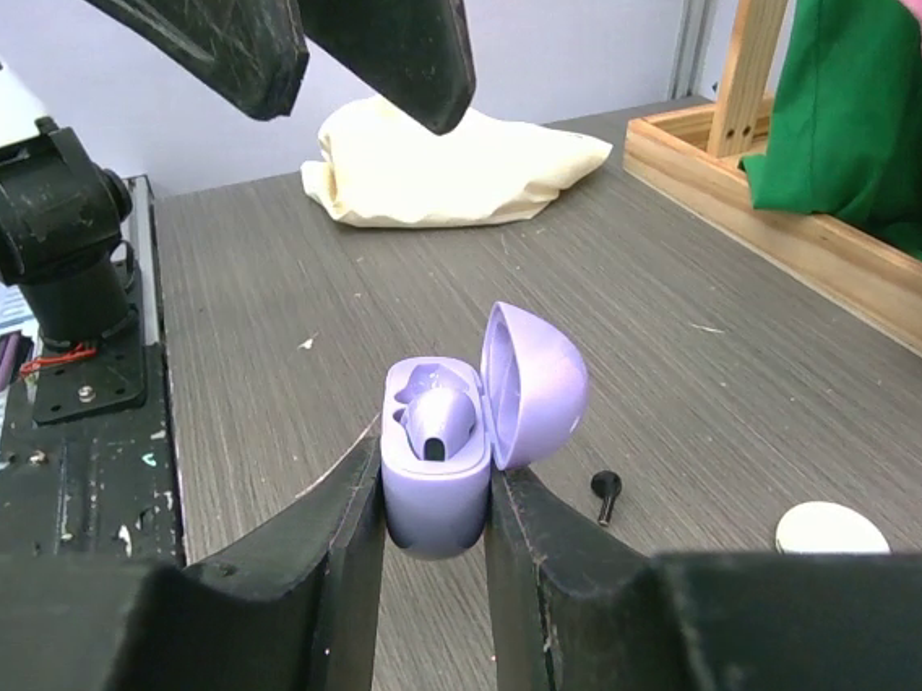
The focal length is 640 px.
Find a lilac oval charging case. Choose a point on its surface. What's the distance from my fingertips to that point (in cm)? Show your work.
Where the fingertips would meet: pixel (434, 453), depth: about 14.9 cm
Lilac oval charging case: pixel (455, 422), depth: about 11.7 cm
Ahead = object depth - fingertip depth = 11.7 - 14.9 = -3.2 cm
Right of the fingertips: about 0.4 cm
Down from the fingertips: about -1.0 cm
Total distance = sqrt(ahead^2 + right^2 + down^2) = sqrt((-3.2)^2 + 0.4^2 + (-1.0)^2) = 3.4 cm
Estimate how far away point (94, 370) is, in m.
0.444
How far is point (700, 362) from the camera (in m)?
0.435
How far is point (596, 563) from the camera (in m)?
0.076
